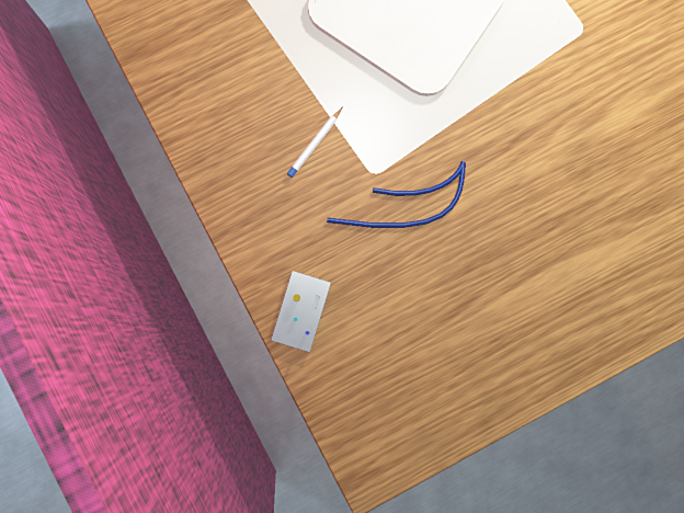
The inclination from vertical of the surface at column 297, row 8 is 90°.
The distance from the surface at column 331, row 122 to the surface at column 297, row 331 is 27.6cm.
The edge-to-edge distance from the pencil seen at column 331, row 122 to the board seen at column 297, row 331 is 12.2cm.
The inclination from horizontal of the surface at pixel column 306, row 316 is 0°.
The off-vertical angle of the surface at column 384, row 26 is 90°.
